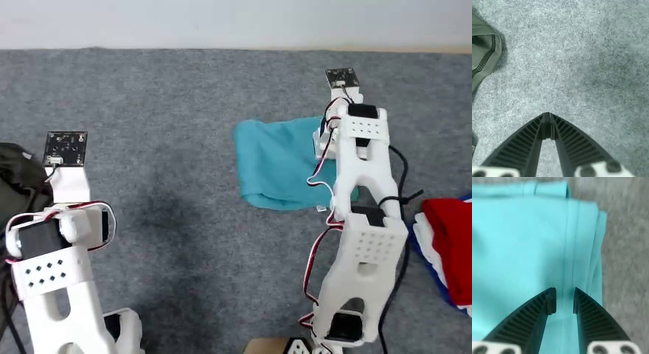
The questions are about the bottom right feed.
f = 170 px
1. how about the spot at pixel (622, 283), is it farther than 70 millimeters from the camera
Yep.
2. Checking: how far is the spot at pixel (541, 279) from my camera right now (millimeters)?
~125 millimeters.
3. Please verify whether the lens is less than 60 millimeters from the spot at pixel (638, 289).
Nope.
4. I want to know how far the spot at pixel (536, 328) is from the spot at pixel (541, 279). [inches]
~1.6 inches.
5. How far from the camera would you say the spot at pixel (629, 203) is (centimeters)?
~12.5 centimeters.
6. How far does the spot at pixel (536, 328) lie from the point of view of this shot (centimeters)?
~9.0 centimeters.
